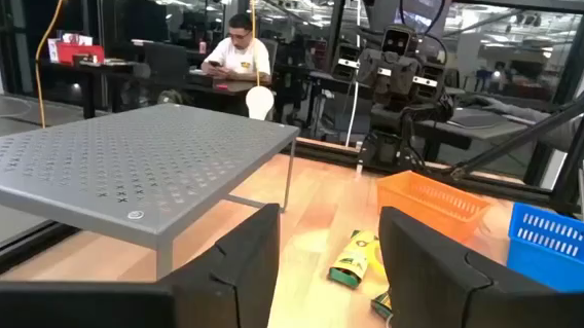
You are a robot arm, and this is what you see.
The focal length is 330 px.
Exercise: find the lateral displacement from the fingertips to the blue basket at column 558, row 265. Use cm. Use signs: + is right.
30.4
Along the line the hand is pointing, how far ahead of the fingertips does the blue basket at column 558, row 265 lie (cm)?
23.2
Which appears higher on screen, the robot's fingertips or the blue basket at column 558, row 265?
the robot's fingertips
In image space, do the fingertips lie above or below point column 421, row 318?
above
